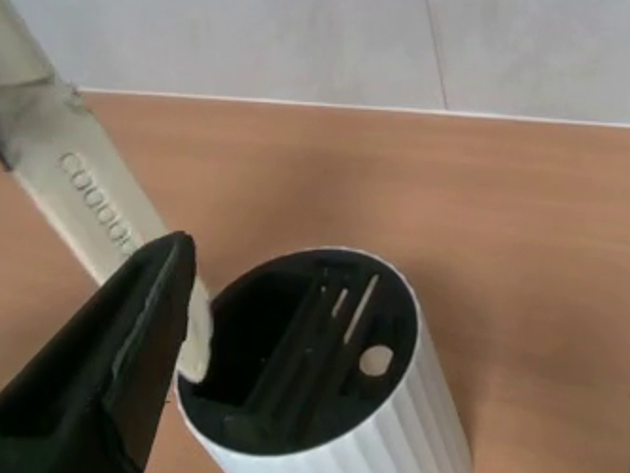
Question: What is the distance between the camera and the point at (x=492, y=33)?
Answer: Maybe 66.0 cm.

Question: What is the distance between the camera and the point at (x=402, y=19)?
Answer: Maybe 70.7 cm.

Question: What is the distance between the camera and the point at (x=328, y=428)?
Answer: Maybe 32.4 cm.

